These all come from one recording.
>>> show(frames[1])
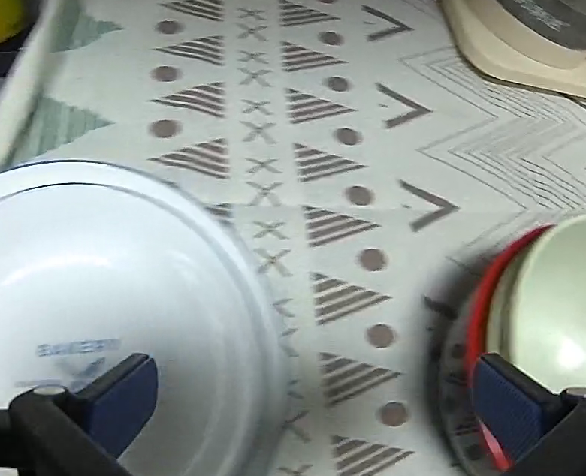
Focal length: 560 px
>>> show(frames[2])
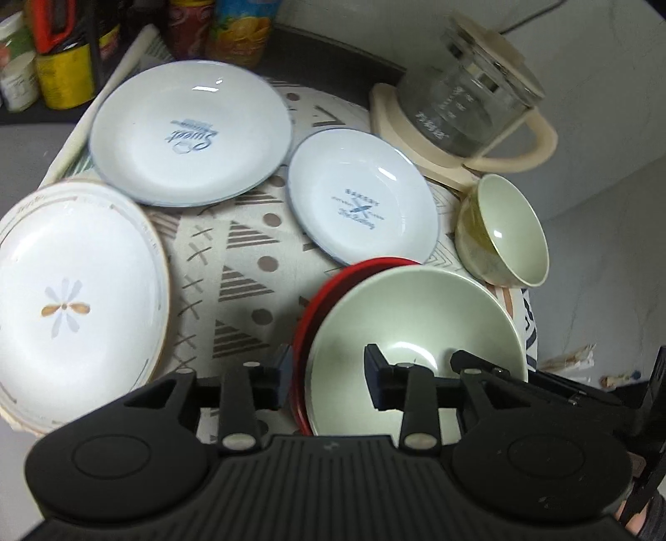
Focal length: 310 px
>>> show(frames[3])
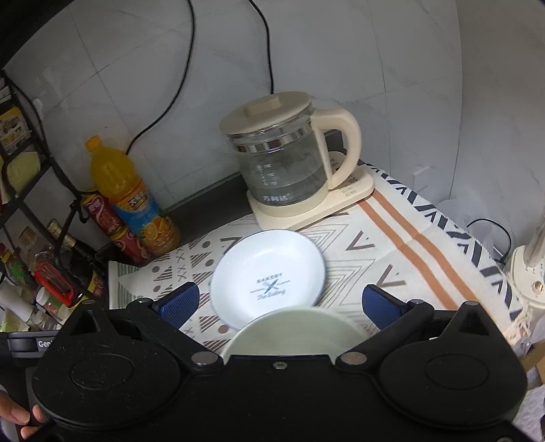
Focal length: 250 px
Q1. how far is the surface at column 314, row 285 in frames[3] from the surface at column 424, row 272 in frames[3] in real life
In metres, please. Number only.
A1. 0.160

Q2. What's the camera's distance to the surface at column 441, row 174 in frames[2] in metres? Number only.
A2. 0.377

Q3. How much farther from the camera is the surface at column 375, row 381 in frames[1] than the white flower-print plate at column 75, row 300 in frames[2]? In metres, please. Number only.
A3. 0.117

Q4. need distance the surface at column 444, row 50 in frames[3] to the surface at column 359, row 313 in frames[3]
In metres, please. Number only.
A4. 0.793

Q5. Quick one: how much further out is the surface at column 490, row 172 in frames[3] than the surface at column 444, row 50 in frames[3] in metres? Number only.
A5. 0.169

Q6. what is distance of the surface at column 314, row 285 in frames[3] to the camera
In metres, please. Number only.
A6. 0.345

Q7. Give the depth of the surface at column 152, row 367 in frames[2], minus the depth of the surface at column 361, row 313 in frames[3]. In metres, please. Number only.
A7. -0.123

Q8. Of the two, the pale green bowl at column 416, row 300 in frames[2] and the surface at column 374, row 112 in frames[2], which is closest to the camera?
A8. pale green bowl at column 416, row 300 in frames[2]

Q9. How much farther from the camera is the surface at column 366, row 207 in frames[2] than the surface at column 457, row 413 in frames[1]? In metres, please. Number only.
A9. 0.073

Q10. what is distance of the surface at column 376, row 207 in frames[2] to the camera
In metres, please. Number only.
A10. 0.336

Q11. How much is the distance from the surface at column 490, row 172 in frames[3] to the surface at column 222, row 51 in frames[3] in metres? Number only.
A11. 0.944

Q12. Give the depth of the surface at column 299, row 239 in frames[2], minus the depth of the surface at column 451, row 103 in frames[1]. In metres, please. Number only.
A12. -0.127

